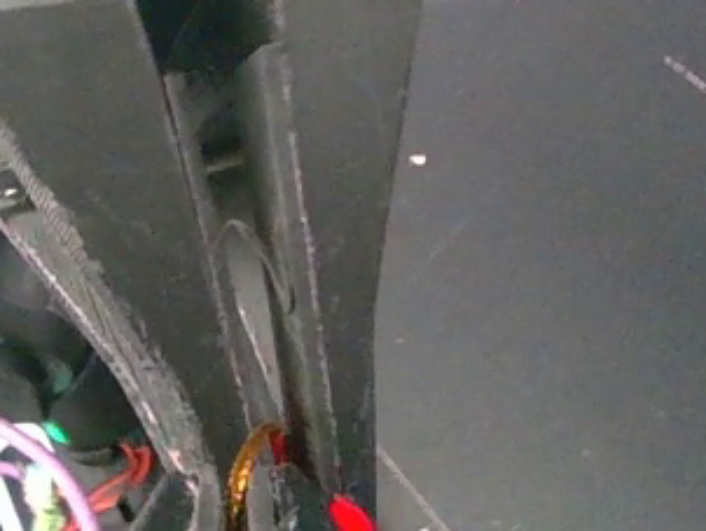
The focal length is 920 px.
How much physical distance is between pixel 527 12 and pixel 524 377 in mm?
212

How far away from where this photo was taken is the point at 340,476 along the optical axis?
112mm

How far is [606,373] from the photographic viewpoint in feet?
1.25

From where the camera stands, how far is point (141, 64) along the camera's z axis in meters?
0.09

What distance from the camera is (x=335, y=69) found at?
99 millimetres

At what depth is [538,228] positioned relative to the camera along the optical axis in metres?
0.43

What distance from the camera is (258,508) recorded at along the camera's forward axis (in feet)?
0.29

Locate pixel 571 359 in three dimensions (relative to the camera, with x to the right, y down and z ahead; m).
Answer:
(0.086, 0.037, 0.391)

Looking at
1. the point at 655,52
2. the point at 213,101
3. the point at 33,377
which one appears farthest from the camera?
the point at 655,52

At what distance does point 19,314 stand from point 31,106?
10.73 inches

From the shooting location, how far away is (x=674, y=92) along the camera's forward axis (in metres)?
0.44

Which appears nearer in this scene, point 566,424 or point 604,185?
point 566,424

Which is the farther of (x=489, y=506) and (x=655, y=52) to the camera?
(x=655, y=52)

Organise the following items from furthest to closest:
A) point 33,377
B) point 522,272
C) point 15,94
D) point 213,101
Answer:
1. point 522,272
2. point 33,377
3. point 213,101
4. point 15,94

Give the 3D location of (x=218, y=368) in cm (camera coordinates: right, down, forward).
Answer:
(-1.5, 1.1, 10.0)

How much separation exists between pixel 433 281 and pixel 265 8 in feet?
1.12

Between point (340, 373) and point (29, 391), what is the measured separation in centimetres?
28.5

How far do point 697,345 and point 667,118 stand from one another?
0.11 metres

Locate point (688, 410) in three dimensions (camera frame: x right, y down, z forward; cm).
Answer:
(12.2, 5.3, 36.4)

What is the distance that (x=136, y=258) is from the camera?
0.09 meters

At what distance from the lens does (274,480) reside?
0.09 meters

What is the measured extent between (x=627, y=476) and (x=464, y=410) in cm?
6.7

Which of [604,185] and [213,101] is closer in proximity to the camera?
[213,101]
